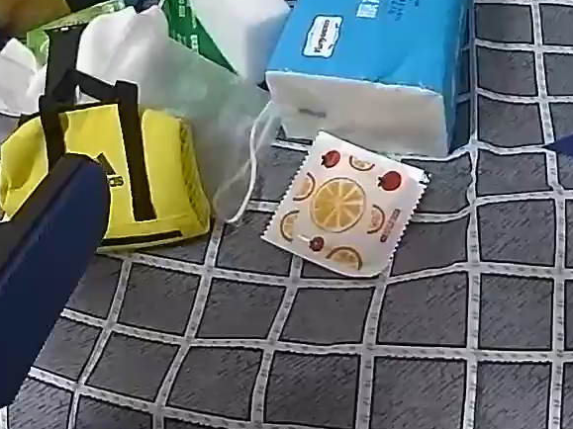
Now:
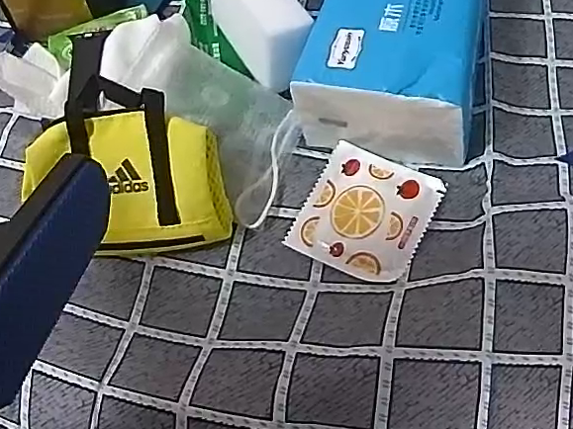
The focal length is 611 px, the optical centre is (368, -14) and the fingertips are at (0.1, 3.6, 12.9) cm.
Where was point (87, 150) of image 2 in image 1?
[63, 145]
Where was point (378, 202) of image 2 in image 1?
[359, 195]
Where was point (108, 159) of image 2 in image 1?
[88, 155]
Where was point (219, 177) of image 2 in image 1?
[195, 171]
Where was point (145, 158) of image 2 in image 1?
[120, 152]
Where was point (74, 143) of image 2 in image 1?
[49, 138]
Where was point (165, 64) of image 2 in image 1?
[142, 57]
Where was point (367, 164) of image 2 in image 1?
[348, 155]
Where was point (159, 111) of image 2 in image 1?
[133, 103]
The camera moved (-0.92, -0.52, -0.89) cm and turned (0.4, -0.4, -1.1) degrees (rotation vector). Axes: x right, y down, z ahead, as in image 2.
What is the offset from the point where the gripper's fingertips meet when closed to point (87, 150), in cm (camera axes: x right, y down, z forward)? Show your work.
Same point in image 1: (63, 145)
Lens distortion: too large to triangulate
Estimated depth ≈ 28.4 cm
Right of the camera ≈ -14.5 cm
Down from the camera ≈ 8.5 cm
From the fingertips = (right, down, depth) − fingertips = (-14.5, 8.5, 28.4) − (0.1, 3.6, 12.9) = (-14.6, 4.9, 15.5) cm
If I closed now, would that point be between the fingertips? no
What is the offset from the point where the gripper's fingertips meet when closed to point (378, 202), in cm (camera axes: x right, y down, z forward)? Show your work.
Same point in image 1: (359, 195)
Lens distortion: small
With the camera's turn undone = (359, 195) rotated by (-0.4, 0.4, 1.1) degrees = (359, 200)
Disparity in x = 359 − 378 = -19 px
Pixels from centre = 359 − 368 = -9 px
Depth = (focal length × move right − pixels from centre × move ahead) / disparity = (611 × (-0.92) − (-9) × (-0.89)) / (-19) = (-562.12 − 8.01) / (-19) = -570.13 / (-19) = 30.0 cm
Right of the camera ≈ 0.5 cm
Down from the camera ≈ 11.2 cm
From the fingertips = (right, down, depth) − fingertips = (0.5, 11.2, 30.0) − (0.1, 3.6, 12.9) = (0.4, 7.6, 17.1) cm
If I closed now, would that point be between the fingertips? no
